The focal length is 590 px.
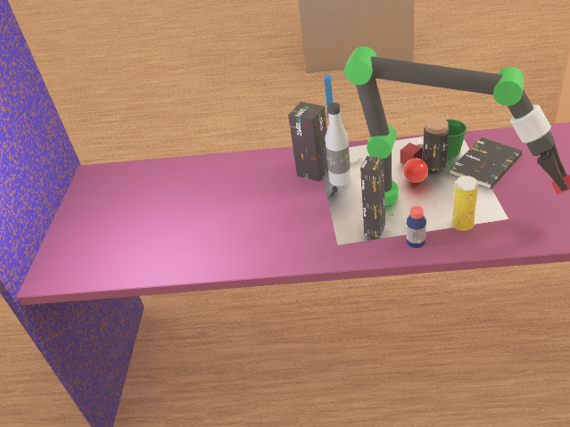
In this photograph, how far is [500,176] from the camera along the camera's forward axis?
1.519 m

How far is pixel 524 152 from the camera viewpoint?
62.71 inches

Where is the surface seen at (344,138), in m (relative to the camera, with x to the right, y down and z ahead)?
(0.153, -0.192, 1.500)

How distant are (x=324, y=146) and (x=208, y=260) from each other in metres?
0.439

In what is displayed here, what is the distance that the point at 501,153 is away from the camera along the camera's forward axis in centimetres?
157.7

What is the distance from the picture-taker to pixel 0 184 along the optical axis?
4.613 feet

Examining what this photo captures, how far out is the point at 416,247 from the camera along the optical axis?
1372 millimetres

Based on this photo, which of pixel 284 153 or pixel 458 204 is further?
pixel 284 153

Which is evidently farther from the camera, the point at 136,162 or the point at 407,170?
the point at 136,162

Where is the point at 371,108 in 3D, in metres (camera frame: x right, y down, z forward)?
(0.198, -0.240, 1.336)

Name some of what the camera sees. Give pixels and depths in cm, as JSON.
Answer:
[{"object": "block", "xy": [410, 152], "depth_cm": 158.4}, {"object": "bottle", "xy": [416, 227], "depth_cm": 133.2}, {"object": "can", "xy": [465, 202], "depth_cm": 133.1}, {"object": "book", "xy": [486, 162], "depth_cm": 155.6}]

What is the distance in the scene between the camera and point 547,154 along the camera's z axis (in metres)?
1.256

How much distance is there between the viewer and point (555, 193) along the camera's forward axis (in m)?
1.451

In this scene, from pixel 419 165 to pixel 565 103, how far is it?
151.2 centimetres

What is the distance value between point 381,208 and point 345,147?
0.223 metres

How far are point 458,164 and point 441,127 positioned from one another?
0.432 feet

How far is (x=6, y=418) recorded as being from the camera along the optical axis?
198.0cm

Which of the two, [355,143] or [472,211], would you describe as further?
[355,143]
